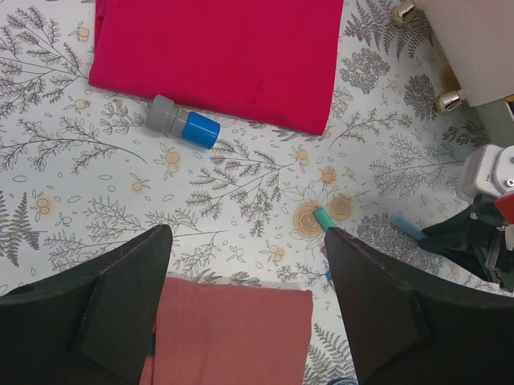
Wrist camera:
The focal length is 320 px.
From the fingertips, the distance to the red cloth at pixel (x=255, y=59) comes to 9 inches.
